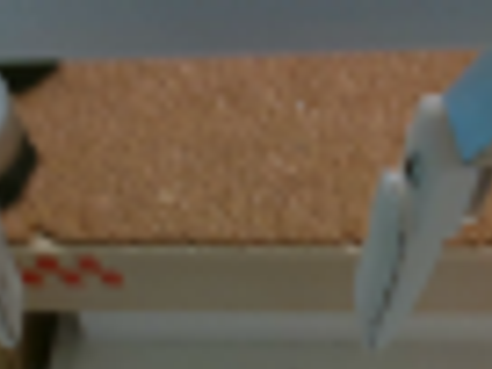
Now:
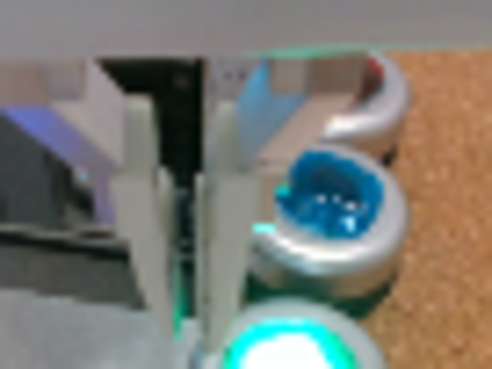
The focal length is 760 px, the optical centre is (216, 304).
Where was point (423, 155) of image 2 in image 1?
out of view
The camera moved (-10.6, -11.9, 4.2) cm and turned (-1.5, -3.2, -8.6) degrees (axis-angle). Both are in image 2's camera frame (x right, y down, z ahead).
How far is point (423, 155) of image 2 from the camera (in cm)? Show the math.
Same point in image 1: out of view, so can't triangulate
Estimated depth ≈ 36.4 cm
